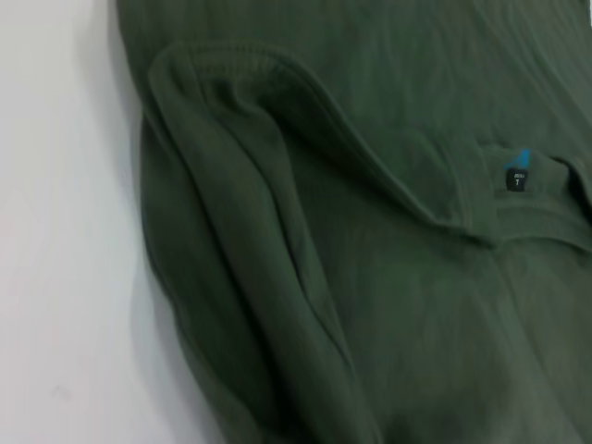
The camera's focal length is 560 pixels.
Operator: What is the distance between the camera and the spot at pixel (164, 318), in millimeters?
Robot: 181 mm
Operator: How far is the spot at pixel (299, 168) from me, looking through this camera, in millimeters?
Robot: 239 mm
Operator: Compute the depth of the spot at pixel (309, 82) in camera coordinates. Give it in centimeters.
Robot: 22.3 cm
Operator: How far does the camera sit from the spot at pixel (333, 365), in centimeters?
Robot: 19.9 cm
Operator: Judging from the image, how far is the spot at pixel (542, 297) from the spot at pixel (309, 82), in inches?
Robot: 7.8 in
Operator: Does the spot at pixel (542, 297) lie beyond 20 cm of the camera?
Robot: yes
